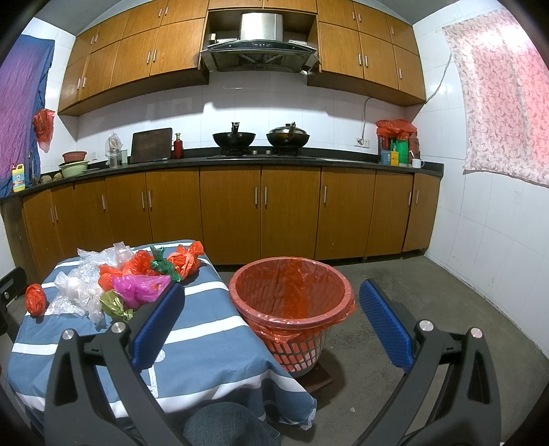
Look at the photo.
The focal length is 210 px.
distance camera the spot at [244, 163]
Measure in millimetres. 1217
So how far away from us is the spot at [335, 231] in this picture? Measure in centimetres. 141.5
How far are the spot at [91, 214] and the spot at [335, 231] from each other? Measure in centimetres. 184.5
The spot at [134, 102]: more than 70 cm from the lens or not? yep
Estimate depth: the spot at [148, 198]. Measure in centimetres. 120.6
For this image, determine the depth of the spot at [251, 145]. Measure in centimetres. 170.3
